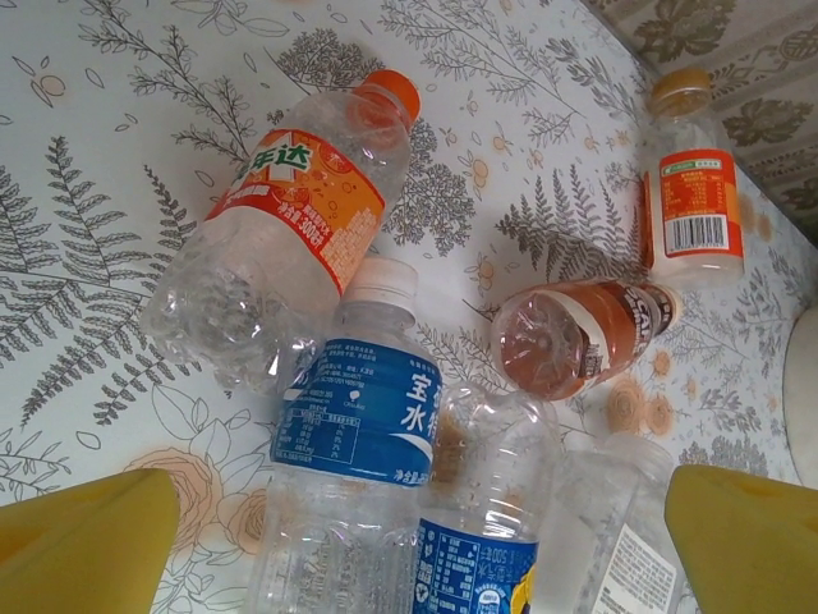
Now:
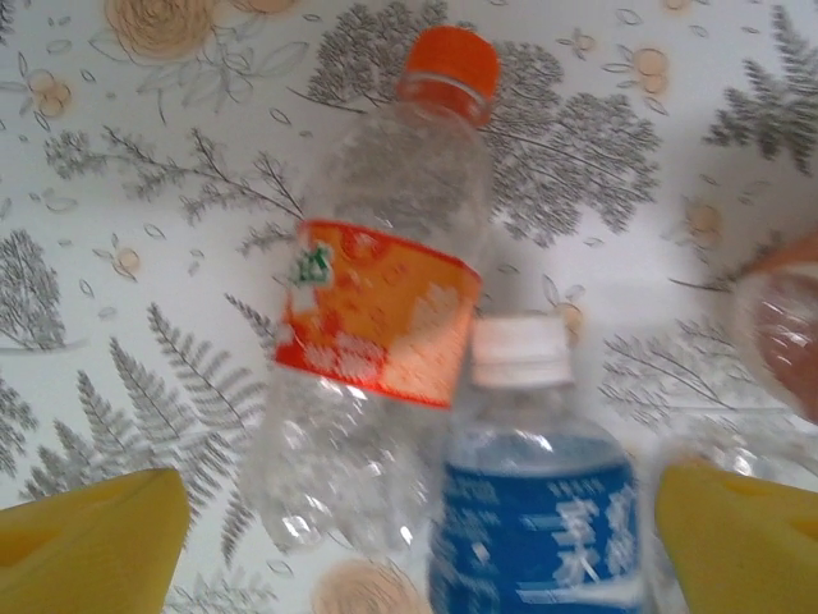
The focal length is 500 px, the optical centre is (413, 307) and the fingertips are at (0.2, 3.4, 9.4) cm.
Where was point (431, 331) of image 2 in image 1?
[357, 239]
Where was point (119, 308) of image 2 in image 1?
[16, 122]
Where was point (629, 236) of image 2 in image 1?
[447, 260]
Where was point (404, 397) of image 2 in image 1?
[329, 271]
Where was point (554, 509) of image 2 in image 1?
[411, 377]
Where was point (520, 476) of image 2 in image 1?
[393, 350]
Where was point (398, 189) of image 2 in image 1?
[361, 142]
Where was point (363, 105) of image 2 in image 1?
[313, 91]
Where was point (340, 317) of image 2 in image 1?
[309, 194]
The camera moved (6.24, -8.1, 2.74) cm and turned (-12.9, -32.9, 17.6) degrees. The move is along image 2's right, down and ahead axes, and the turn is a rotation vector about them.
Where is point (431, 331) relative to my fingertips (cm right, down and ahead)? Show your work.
Match in image 1: (357, 239)
Lens distortion: small
Corrected for the turn = (357, 239) rotated by (12.9, 32.9, -17.6) degrees = (622, 79)
Disparity in y = 79 − 331 = -252 px
Pixels from centre = 79 − 307 = -228 px
Depth = (focal length × move down − pixels from centre × move ahead) / disparity = (500 × (-8.1) − (-228) × 2.74) / (-252) = (-4050 − (-624.72)) / (-252) = -3425.28 / (-252) = 13.6 cm
Right of the camera = (x − centre x) × depth / focal length = (431 − 413) × 13.6 / 500 = 0.5 cm
Down from the camera = (y − centre y) × depth / focal length = (331 − 307) × 13.6 / 500 = 0.7 cm
Offset = (right, down, depth) − fingertips = (0.5, 0.7, 13.6) − (0.2, 3.4, 9.4) = (0.3, -2.7, 4.2) cm
Between the fingers? no
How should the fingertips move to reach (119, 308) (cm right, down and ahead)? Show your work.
Match in image 1: (16, 122)
Lens distortion: small
Corrected for the turn = (16, 122) rotated by (12.9, 32.9, -17.6) degrees = (305, 118)
Disparity in y = 118 − 308 = -190 px
Pixels from centre = 118 − 307 = -189 px
Depth = (focal length × move down − pixels from centre × move ahead) / disparity = (500 × (-8.1) − (-189) × 2.74) / (-190) = (-4050 − (-517.86)) / (-190) = -3532.14 / (-190) = 18.6 cm
Right of the camera ≈ -11.1 cm
Down from the camera ≈ 0.0 cm
Offset = (right, down, depth) − fingertips = (-11.1, 0.0, 18.6) − (0.2, 3.4, 9.4) = (-11.3, -3.4, 9.2) cm
Between the fingers? no
